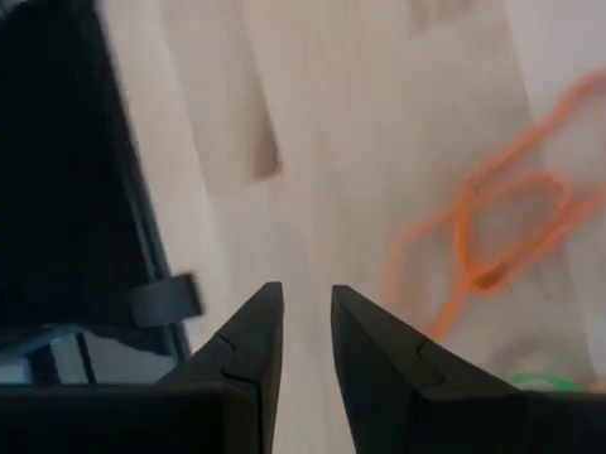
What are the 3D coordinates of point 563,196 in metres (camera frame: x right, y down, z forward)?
(0.080, -0.010, 0.132)

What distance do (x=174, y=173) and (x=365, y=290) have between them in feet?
0.385

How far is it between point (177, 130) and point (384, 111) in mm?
110

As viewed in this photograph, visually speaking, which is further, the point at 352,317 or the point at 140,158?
the point at 140,158

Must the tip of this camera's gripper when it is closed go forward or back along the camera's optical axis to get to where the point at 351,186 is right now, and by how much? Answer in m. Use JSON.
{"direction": "forward", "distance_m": 0.057}

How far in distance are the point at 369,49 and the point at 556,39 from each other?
0.059 m

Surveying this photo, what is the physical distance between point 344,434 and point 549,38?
0.170 metres

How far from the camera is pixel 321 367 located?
0.186 meters

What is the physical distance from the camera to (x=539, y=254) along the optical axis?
0.138m

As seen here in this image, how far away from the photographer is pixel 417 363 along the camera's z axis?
0.066m

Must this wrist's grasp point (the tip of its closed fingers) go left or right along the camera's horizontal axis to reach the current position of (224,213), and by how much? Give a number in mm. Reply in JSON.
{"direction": "left", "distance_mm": 41}

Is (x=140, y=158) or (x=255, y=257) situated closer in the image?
(x=255, y=257)

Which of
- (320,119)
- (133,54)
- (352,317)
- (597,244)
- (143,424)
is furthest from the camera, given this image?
(133,54)

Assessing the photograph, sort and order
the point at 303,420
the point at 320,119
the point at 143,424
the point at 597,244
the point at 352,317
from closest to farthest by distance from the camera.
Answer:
the point at 143,424 → the point at 352,317 → the point at 597,244 → the point at 320,119 → the point at 303,420

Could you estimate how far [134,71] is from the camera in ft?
0.717

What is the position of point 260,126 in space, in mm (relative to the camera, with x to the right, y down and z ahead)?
(-19, -45, 183)

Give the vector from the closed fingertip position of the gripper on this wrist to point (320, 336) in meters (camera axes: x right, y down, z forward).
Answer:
(0.005, 0.030, 0.074)

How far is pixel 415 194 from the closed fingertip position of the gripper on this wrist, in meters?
0.067

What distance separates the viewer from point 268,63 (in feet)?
0.580

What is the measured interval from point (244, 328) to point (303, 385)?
0.129 m

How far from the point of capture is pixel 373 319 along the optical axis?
3.29 inches

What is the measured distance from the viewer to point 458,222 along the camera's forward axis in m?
0.148

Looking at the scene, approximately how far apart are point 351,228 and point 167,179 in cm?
10.8

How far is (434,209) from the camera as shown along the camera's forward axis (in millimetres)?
152

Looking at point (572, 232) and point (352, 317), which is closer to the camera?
point (352, 317)

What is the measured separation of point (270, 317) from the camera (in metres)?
0.082

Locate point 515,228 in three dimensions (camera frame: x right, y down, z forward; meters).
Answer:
(0.070, 0.001, 0.140)
